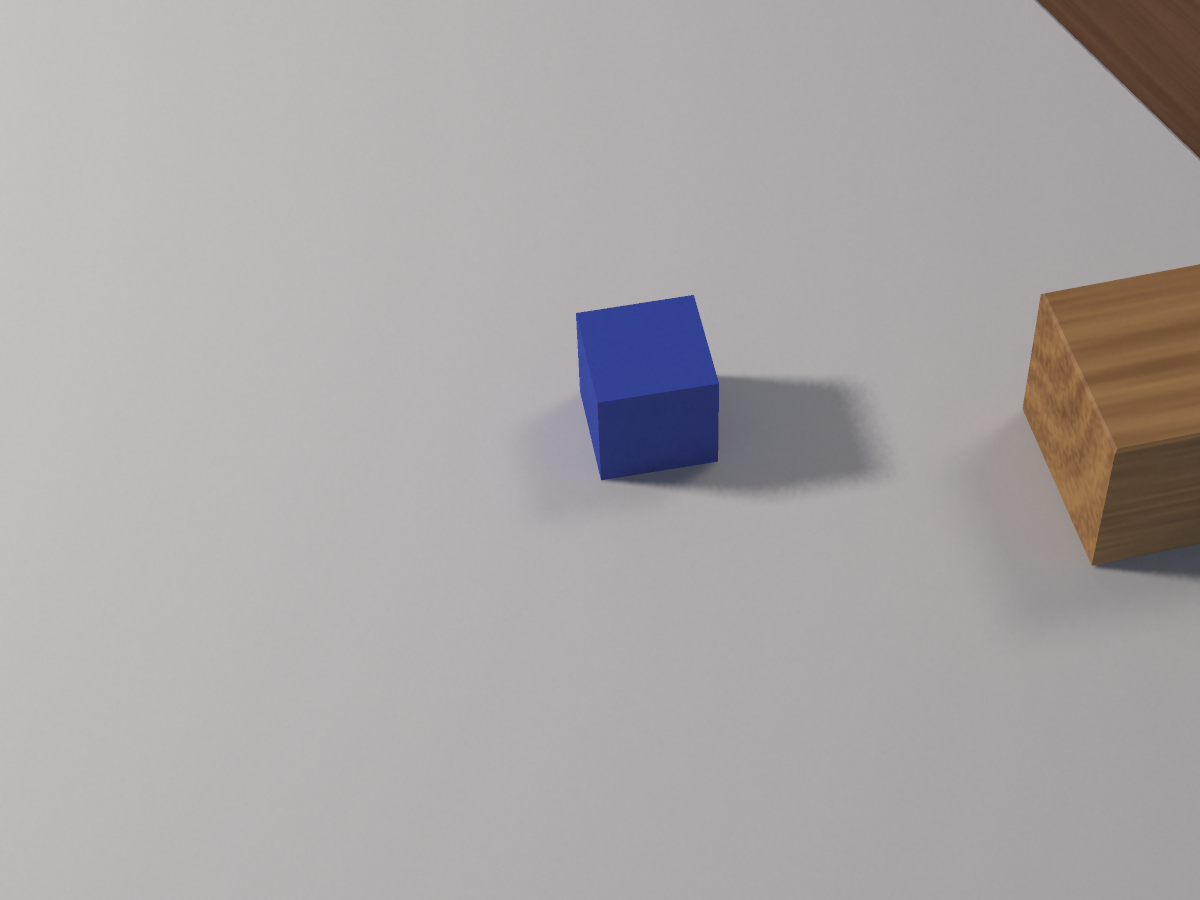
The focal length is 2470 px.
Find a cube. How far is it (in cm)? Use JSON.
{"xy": [648, 387], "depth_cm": 40.5}
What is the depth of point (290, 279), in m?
0.451
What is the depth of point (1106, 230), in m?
0.453
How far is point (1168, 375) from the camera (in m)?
0.391
